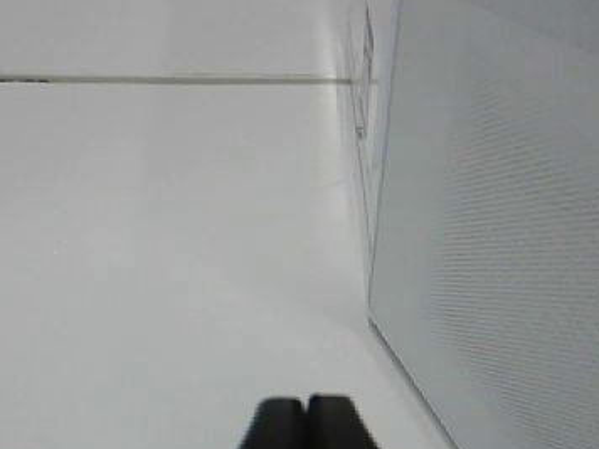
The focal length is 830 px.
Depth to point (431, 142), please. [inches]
13 inches or so.
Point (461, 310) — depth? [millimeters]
It's 341 millimeters away.
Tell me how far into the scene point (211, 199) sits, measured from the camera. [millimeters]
517 millimeters, roughly.
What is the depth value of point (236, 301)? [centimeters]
46 centimeters or so.
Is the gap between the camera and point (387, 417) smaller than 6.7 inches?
No.
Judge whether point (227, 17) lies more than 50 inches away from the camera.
No.
